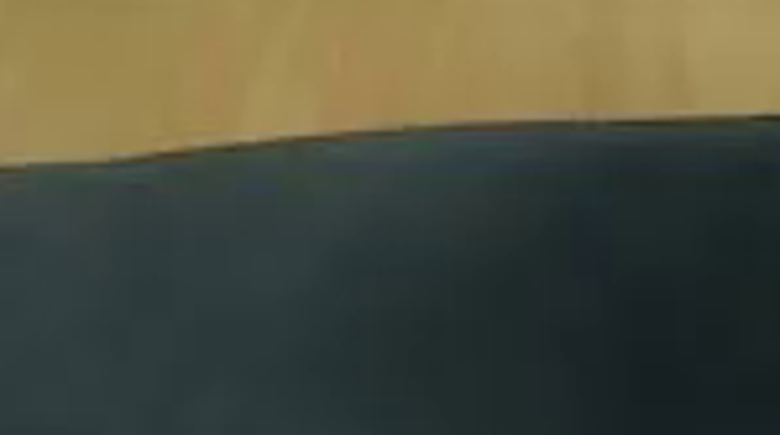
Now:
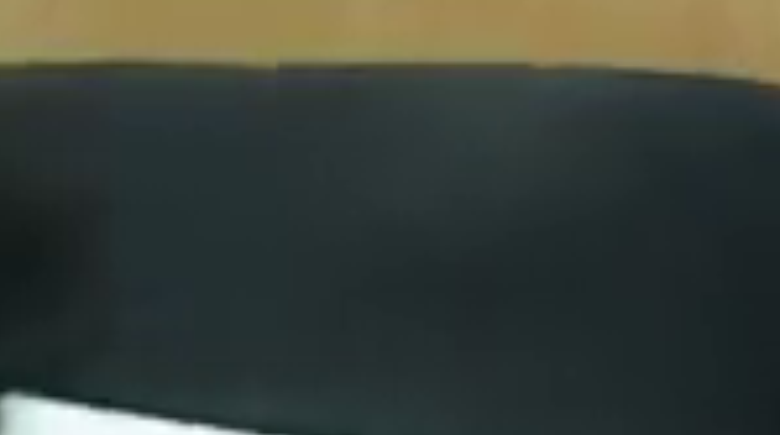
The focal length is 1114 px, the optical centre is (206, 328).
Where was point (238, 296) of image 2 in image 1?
[68, 388]
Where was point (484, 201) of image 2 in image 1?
[297, 274]
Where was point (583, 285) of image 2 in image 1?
[391, 347]
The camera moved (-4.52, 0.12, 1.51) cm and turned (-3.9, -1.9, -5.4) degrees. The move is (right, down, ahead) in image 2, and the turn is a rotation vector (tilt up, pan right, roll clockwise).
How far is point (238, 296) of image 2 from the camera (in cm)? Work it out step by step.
Match in image 1: (68, 388)
Lens distortion: small
Without the rotation = (68, 388) rotated by (3.9, 1.9, 5.4) degrees = (104, 301)
Disparity in x = 104 − 238 = -134 px
Pixels from centre = 104 − 206 = -102 px
Depth = (focal length × move right − pixels from centre × move ahead) ÷ disparity = (1114 × (-4.52) − (-102) × 1.51) ÷ (-134) = (-5035.28 − (-154.02)) ÷ (-134) = -4881.26 ÷ (-134) = 36.4 cm
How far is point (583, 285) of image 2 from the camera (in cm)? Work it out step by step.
Match in image 1: (391, 347)
Lens distortion: too large to triangulate
Depth by eye ≈ 32.2 cm
